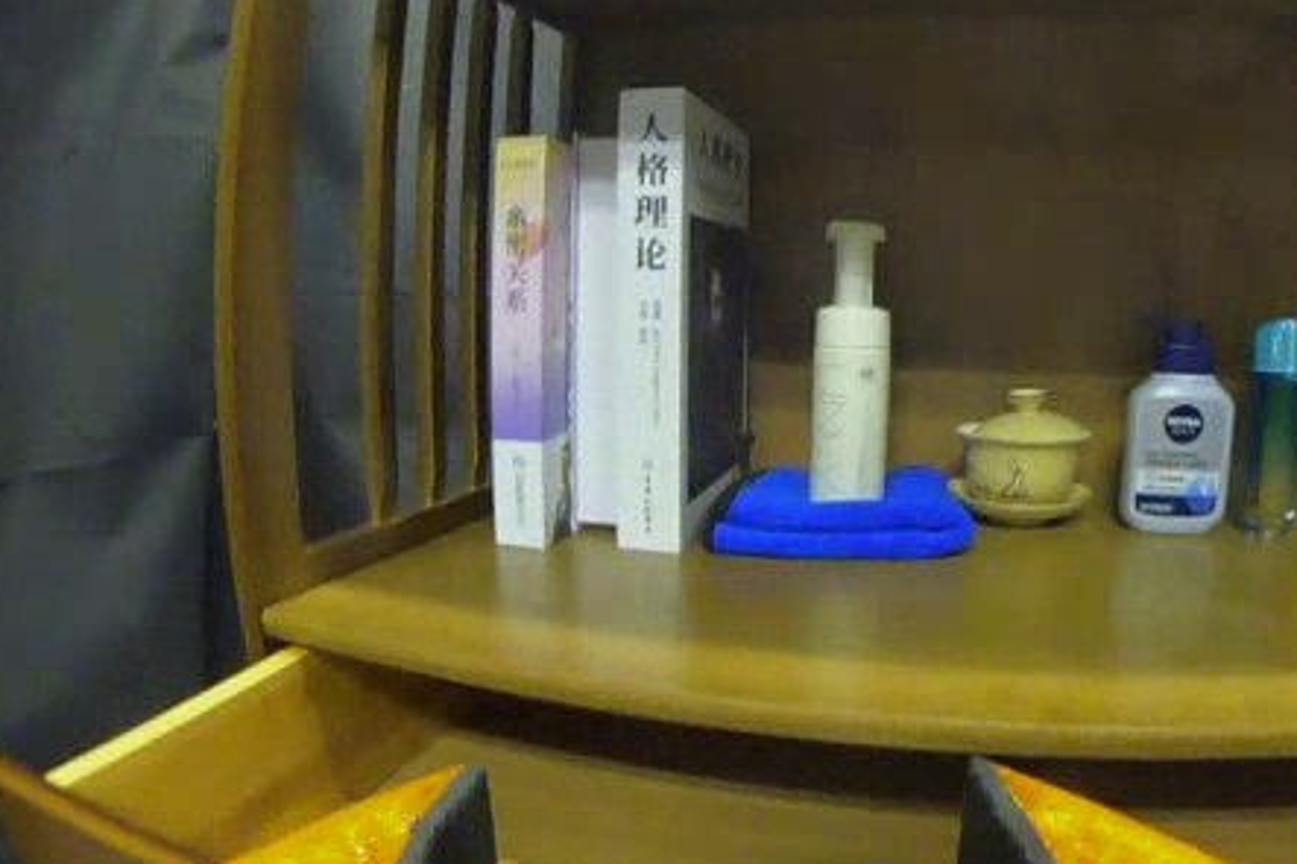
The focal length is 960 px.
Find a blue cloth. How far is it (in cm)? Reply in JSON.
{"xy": [774, 522], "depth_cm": 49.0}
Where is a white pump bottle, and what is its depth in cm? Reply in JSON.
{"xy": [853, 326], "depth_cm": 53.5}
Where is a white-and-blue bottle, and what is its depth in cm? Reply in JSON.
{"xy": [1178, 429], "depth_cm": 50.9}
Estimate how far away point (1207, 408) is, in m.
0.504
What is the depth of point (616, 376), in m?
0.497
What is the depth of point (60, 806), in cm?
21.1
